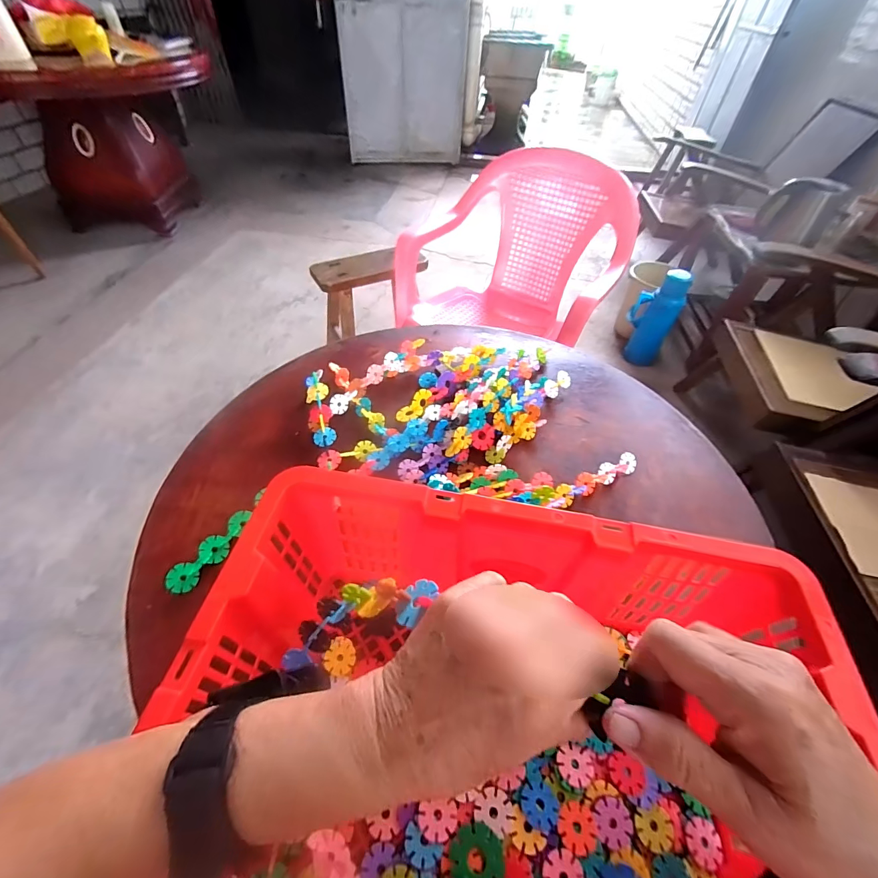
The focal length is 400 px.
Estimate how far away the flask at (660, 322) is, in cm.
152.5
